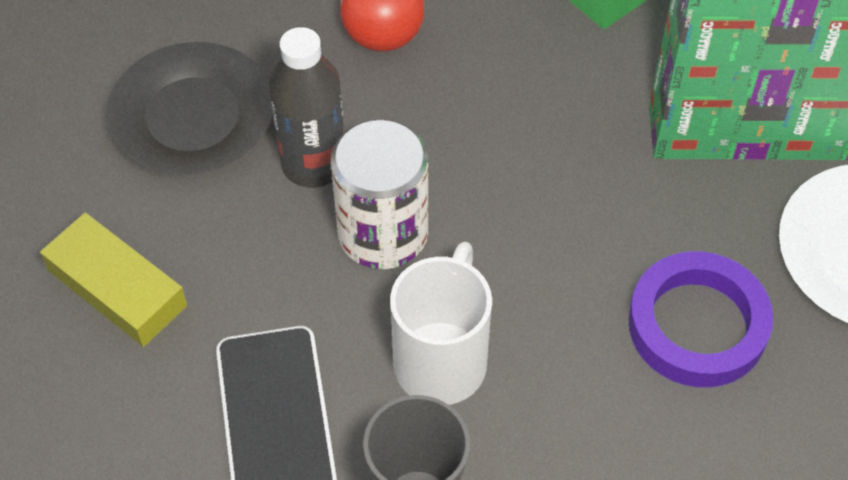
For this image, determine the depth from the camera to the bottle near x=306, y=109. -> 1127 mm
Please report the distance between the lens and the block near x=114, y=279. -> 1135 mm
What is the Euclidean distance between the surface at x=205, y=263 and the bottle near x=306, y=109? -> 157 mm
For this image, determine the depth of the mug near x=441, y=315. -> 1131 mm
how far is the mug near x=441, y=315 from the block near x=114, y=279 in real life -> 258 mm
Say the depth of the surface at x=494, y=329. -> 1144 mm
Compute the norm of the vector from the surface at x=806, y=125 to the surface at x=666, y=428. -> 286 mm
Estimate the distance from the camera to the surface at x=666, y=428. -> 1097 mm
